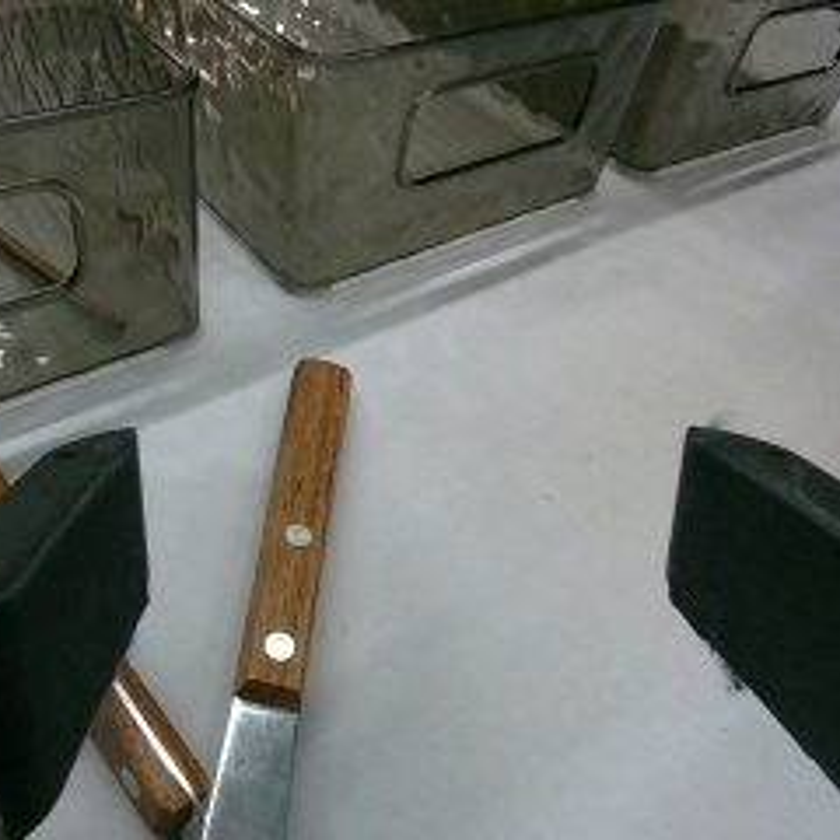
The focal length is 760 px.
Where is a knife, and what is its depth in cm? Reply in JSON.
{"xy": [253, 771], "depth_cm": 13.7}
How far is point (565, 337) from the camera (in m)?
0.247
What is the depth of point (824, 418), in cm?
23.3
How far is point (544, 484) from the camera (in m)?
0.204
